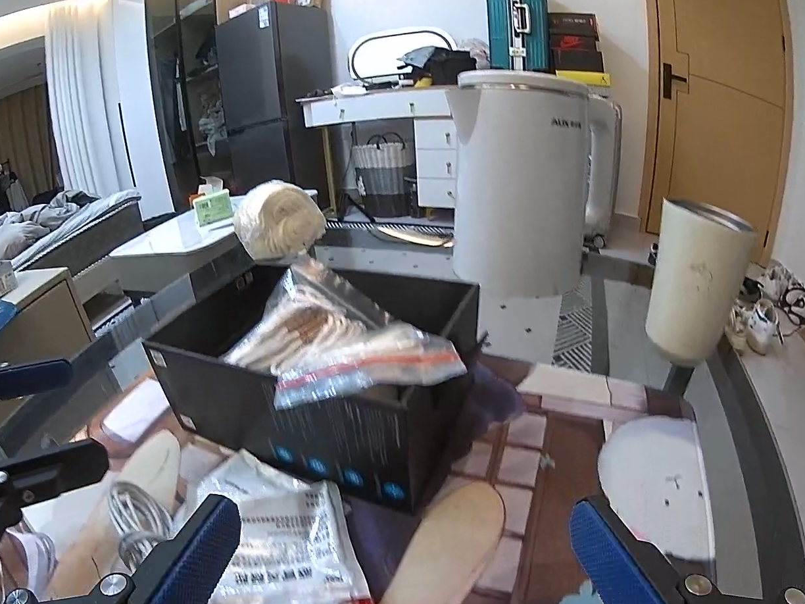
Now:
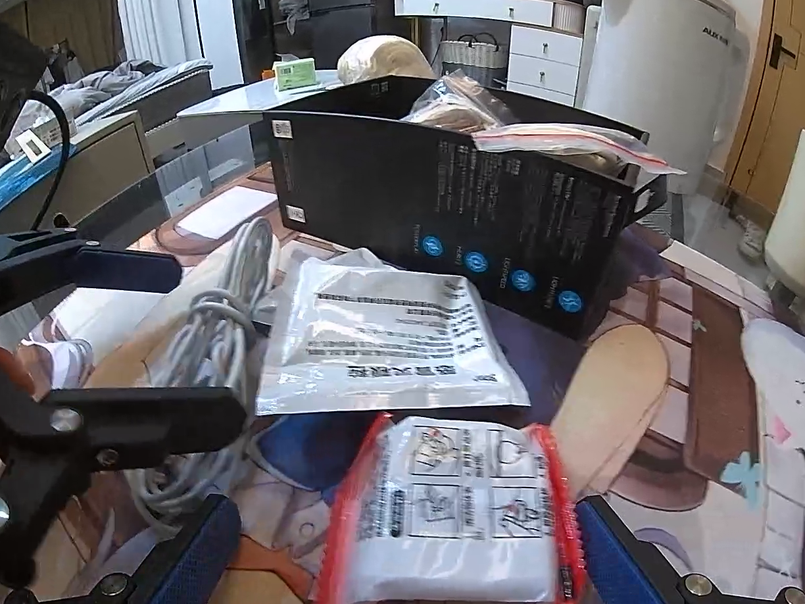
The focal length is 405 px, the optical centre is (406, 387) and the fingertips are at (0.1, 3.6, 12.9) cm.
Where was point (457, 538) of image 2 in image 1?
out of view
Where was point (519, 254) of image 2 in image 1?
[344, 459]
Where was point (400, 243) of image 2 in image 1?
[263, 451]
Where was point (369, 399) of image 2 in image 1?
[248, 603]
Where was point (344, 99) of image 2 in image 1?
[212, 305]
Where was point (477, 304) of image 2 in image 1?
[333, 505]
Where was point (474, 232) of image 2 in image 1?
[307, 444]
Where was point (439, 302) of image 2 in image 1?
[301, 513]
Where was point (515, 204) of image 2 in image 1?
[326, 425]
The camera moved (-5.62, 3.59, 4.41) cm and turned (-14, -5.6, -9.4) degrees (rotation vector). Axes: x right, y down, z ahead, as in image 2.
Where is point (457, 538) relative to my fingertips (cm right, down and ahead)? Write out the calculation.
In image 1: out of view, so can't triangulate
Depth by eye ≈ 8.9 cm
Right of the camera ≈ 1.2 cm
Down from the camera ≈ 3.5 cm
From the fingertips = (right, down, depth) − fingertips = (1.2, 3.5, 8.9) − (0.1, 3.6, 12.9) = (1.1, -0.1, -4.0) cm
Between the fingers? maybe
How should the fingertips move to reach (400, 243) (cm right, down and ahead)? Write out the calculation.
In image 1: (263, 451)
Lens distortion: too large to triangulate
Depth by eye ≈ 17.4 cm
Right of the camera ≈ -0.3 cm
Down from the camera ≈ -6.5 cm
From the fingertips = (right, down, depth) − fingertips = (-0.3, -6.5, 17.4) − (0.1, 3.6, 12.9) = (-0.4, -10.1, 4.5) cm
Between the fingers? no
